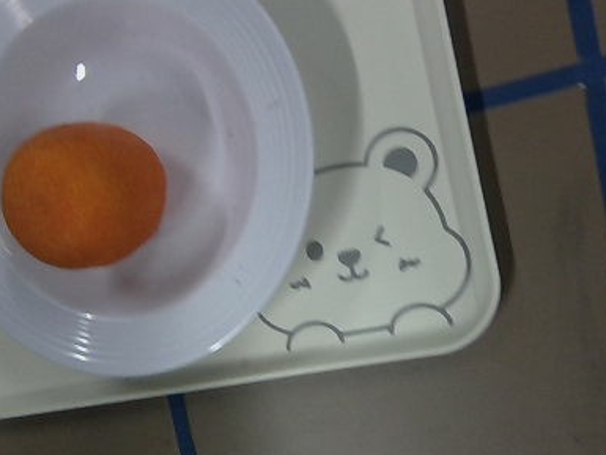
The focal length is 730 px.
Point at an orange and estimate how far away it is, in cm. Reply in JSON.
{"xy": [84, 184], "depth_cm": 32.6}
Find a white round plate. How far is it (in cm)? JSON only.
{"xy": [120, 27], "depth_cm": 37.3}
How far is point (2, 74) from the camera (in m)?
0.396
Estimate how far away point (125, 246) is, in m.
0.351
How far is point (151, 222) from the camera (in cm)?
36.4
